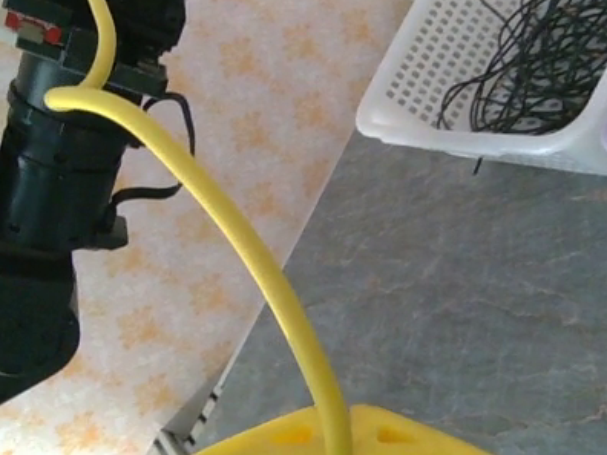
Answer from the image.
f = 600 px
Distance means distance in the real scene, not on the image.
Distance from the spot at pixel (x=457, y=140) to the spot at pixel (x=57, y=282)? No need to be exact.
Around 280 mm.

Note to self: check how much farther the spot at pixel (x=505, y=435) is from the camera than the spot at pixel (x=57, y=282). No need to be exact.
Around 103 mm.

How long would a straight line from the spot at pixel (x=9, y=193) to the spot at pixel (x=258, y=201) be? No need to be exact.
Around 526 mm.

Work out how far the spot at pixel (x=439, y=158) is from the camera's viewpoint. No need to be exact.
Around 611 mm.

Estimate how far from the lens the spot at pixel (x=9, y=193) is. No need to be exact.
Around 296 mm.

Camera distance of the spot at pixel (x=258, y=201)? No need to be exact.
Around 816 mm.

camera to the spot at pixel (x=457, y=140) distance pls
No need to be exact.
Around 430 mm.

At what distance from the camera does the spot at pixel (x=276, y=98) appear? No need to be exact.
Around 805 mm.

